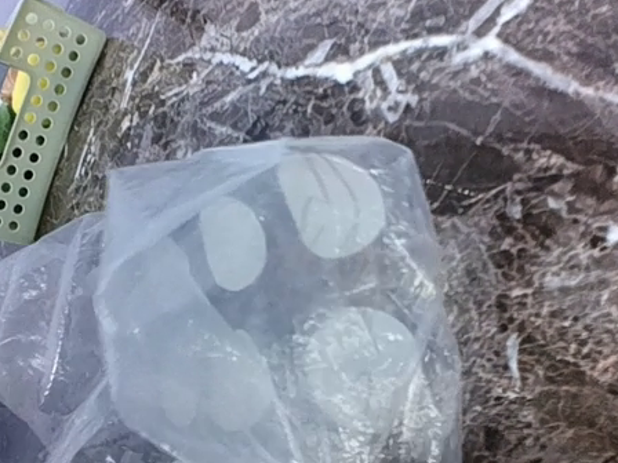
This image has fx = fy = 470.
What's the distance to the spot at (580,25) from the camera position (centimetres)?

9.0 centimetres

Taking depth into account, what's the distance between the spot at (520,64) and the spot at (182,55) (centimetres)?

18.0 centimetres

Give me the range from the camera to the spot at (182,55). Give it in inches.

9.0 inches

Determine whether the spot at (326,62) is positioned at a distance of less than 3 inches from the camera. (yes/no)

no

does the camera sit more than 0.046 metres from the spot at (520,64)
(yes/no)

yes

